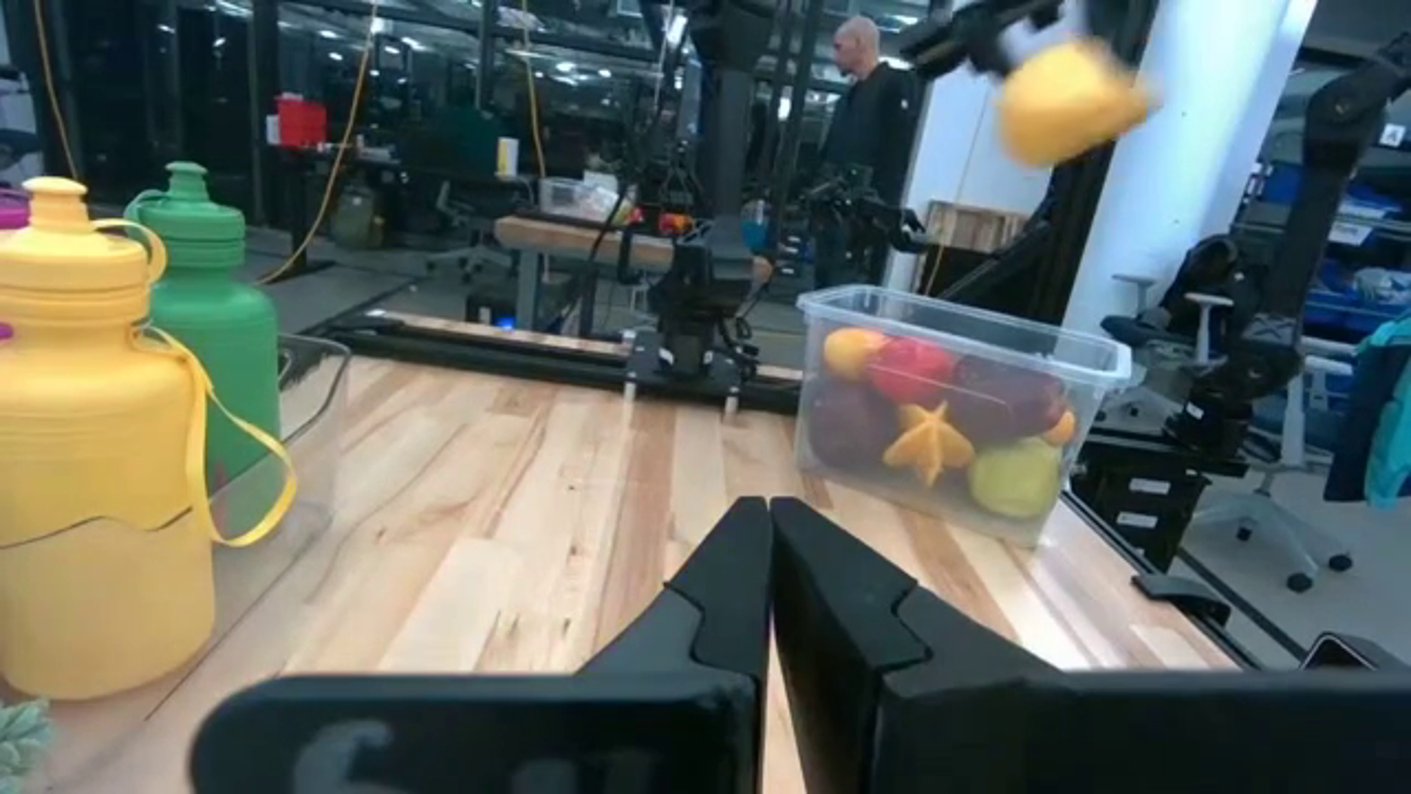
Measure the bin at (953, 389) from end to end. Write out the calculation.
True size ≈ 21.7 cm
Opposite edges: (805, 381), (1080, 444)
Size in pixels = √((1080 − 805)² + (444 − 381)²) = 282 px
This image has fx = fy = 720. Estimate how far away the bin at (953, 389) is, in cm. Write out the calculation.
Distance = focal length × true size ÷ size in pixels = 720 × 21.7 ÷ 282 = 55.4 cm
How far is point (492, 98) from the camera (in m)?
4.155
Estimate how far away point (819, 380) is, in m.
0.611
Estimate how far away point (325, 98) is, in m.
4.220
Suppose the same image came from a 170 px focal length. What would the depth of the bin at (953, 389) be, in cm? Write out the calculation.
Distance = focal length × true size ÷ size in pixels = 170 × 21.7 ÷ 282 = 13.1 cm
